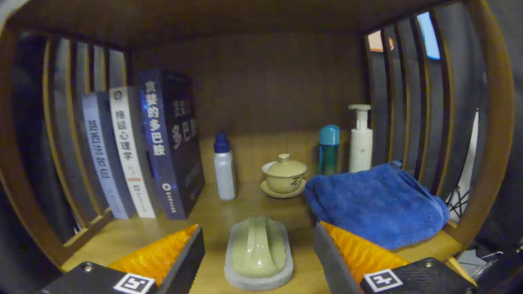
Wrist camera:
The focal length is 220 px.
> Which way, closer to the camera or farther from it, must the blue towel near column 374, row 202 be carried to arrive at the small pot near column 284, row 172? Return JSON.
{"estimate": "farther"}
> Which direction, right or left, would a robot push the blue towel near column 374, row 202 to get it to the small pot near column 284, row 172? Return JSON.
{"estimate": "left"}
> Is the width of the small pot near column 284, row 172 small enough for fingers that open to 10 centimeters? Return JSON.
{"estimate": true}
